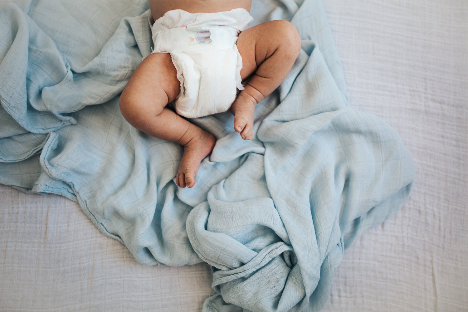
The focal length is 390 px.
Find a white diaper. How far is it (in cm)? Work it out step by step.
Pixel: (202, 57)
Opposite edges: (197, 13), (210, 114)
Size in the image = √((210 - 197)² + (114 - 13)²) = 102 px
Physical size ≈ 13.5 cm
Depth = focal length · physical size / size in the image = 390 · 13.5 / 102 = 51.6 cm
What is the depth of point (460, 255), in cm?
55.9
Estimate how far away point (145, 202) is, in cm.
55.0
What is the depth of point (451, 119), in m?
0.60
